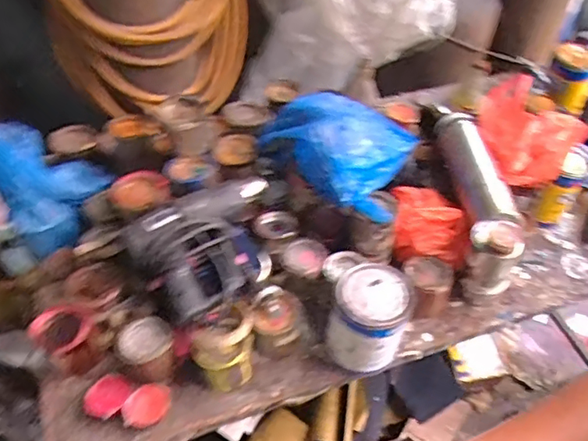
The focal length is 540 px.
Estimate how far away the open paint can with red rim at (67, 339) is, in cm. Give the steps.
Edge pixels: (27, 331), (95, 331)
Real size ≈ 9.3 cm
Apparent size = 95 - 27 = 68 px
Depth = focal length * real size / apparent size = 540 * 9.3 / 68 = 73.9 cm
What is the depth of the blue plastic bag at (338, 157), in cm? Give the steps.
Edge pixels: (268, 123), (394, 179)
Real size ≈ 22.1 cm
Apparent size = sqrt((394 - 268)^2 + (179 - 123)^2) = 138 px
Depth = focal length * real size / apparent size = 540 * 22.1 / 138 = 86.5 cm
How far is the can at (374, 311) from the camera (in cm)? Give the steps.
Edge pixels: (367, 262), (367, 373)
Real size ≈ 15.5 cm
Apparent size = 373 - 262 = 111 px
Depth = focal length * real size / apparent size = 540 * 15.5 / 111 = 75.4 cm
